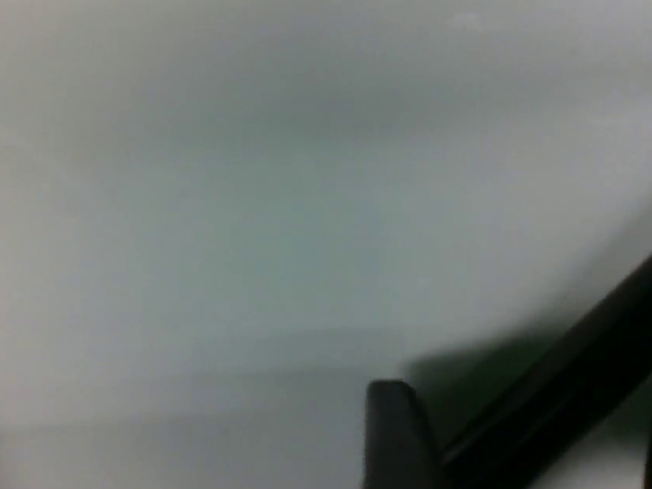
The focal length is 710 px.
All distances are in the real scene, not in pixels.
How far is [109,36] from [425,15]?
0.040 m

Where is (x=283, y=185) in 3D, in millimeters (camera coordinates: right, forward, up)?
(-6, 99, 8)

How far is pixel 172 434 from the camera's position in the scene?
0.122 meters

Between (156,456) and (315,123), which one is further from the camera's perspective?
(156,456)

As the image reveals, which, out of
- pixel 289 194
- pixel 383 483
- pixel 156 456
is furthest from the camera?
pixel 156 456

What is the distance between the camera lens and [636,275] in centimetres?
10.3

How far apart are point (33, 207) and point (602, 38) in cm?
7.9

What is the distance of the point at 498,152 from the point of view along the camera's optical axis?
9.6 cm

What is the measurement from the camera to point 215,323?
0.110 meters

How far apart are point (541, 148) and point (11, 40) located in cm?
7.0

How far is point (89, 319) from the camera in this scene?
110mm

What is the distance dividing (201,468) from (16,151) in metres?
0.064

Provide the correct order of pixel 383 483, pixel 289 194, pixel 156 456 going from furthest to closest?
pixel 156 456, pixel 289 194, pixel 383 483

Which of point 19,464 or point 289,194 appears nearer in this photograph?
point 289,194

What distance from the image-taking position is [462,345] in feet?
0.365

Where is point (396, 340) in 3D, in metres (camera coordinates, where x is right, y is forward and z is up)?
(0.011, 0.111, -0.015)

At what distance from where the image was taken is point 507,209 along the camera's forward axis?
3.94 inches

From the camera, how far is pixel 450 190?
0.099m

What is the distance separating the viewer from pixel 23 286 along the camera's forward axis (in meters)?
0.108

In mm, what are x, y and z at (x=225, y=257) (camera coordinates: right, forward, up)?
(-15, 105, -2)

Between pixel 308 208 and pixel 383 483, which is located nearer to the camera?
pixel 383 483

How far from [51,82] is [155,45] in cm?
1.5

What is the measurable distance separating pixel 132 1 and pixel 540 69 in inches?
2.03
